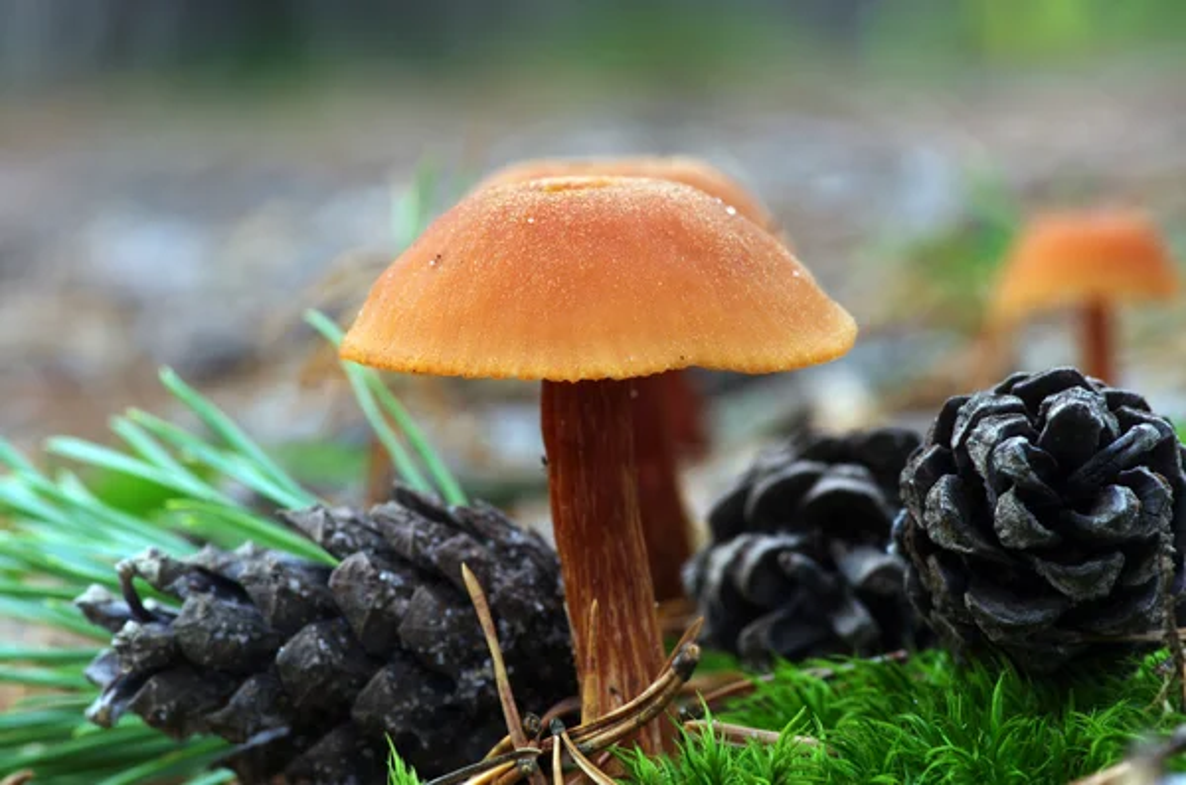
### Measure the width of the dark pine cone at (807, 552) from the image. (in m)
0.032

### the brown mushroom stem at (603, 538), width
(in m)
0.009

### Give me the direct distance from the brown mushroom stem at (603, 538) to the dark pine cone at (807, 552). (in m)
0.032

